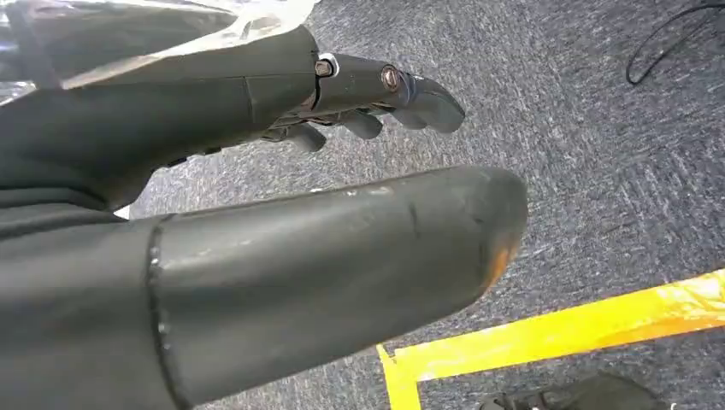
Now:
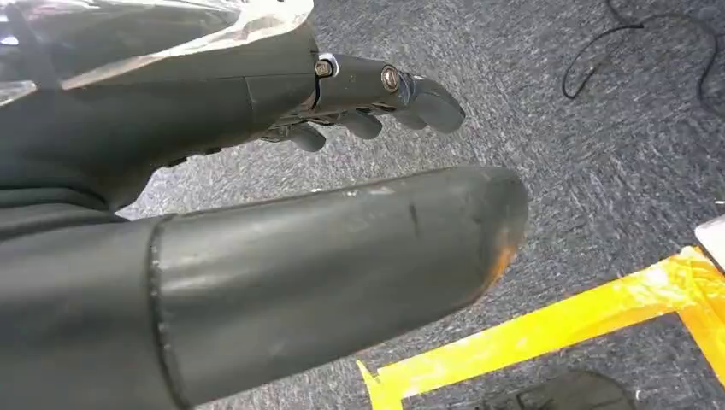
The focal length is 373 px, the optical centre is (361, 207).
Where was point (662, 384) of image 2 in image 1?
[701, 400]
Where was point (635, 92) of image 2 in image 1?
[711, 82]
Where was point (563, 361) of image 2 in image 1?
[593, 364]
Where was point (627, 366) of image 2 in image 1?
[664, 377]
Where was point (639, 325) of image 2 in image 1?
[684, 335]
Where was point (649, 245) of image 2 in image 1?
[705, 252]
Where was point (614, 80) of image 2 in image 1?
[687, 67]
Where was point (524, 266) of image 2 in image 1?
[560, 261]
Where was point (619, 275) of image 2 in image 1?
[666, 281]
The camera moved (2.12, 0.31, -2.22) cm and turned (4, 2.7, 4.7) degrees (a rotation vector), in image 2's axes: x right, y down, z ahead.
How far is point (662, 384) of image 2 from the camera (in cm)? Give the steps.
Match in image 1: (701, 400)
Lens distortion: small
With the camera's turn undone = (701, 400) rotated by (-4, -2.7, -4.7) degrees = (697, 397)
Parallax in x = 697 - 662 = 35 px
Pixels from centre = 697 - 361 = 336 px
Depth = (focal length * move right - pixels from centre * move ahead) / parallax = (373 * 2.12 - 336 * (-2.22)) / 35 = (790.76 - (-745.92)) / 35 = 1536.68 / 35 = 43.9 cm
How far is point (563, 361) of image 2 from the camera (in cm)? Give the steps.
Match in image 1: (593, 364)
Lens distortion: small
With the camera's turn undone = (593, 364) rotated by (-4, -2.7, -4.7) degrees = (589, 371)
Parallax in x = 589 - 563 = 26 px
Pixels from centre = 589 - 361 = 228 px
Depth = (focal length * move right - pixels from centre * move ahead) / parallax = (373 * 2.12 - 228 * (-2.22)) / 26 = (790.76 - (-506.16)) / 26 = 1296.92 / 26 = 49.9 cm
